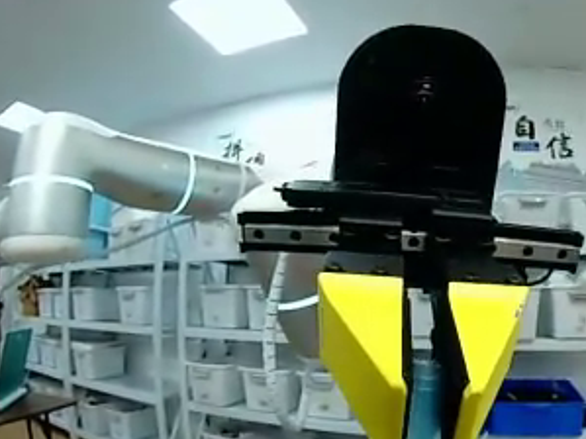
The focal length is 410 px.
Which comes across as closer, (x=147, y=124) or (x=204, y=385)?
(x=204, y=385)

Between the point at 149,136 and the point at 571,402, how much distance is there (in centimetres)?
371.0

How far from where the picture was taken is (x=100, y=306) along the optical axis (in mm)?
2830

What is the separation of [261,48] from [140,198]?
225.0 cm

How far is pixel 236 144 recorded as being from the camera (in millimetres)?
3079

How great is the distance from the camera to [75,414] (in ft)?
9.08

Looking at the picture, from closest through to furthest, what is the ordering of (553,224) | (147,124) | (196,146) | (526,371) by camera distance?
(553,224)
(526,371)
(196,146)
(147,124)

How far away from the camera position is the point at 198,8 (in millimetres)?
2059

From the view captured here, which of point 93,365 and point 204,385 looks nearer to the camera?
point 204,385

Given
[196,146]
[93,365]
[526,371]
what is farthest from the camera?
[196,146]

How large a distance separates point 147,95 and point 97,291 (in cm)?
151.4

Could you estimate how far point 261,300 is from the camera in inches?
84.46

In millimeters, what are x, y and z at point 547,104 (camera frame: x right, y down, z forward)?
(1475, -783, 2127)

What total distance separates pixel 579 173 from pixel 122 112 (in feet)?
11.51

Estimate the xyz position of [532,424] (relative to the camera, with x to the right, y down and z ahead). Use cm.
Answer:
(93.5, 81.4, 130.2)

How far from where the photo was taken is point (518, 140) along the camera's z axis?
2.16 metres

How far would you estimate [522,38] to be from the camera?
6.514 ft

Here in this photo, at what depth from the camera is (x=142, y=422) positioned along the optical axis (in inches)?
101.45

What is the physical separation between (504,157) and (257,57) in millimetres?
1689

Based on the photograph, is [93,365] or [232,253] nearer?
[232,253]

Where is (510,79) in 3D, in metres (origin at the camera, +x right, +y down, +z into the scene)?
(1.288, -0.957, 2.271)

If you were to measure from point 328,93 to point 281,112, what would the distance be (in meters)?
0.37

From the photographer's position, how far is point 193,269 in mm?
2714
